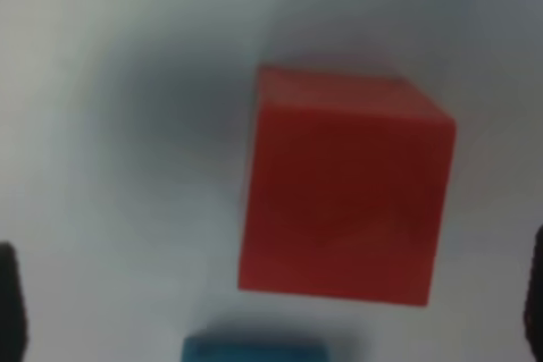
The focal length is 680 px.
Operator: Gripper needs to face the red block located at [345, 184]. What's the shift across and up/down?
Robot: 1.5 cm to the right; 1.0 cm up
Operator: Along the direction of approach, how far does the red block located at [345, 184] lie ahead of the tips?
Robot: 1.3 cm
